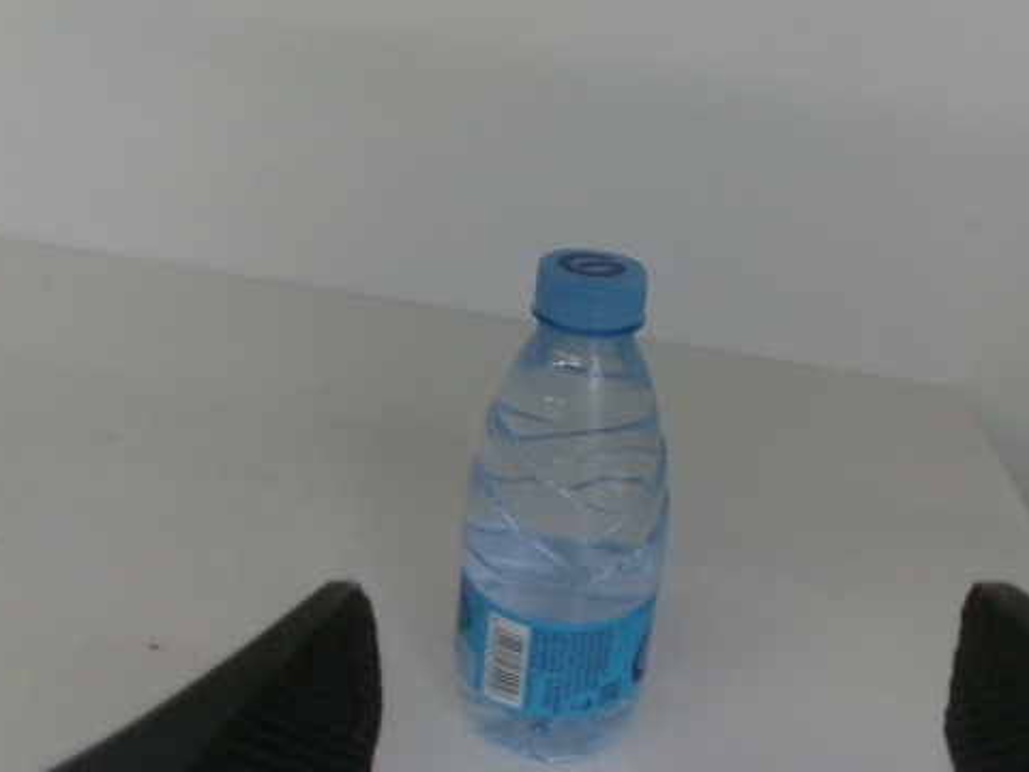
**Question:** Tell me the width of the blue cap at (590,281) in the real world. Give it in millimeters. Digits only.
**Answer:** 30

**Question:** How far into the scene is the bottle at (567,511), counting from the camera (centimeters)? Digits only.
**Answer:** 27.7

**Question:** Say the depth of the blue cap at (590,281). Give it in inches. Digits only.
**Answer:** 10.5

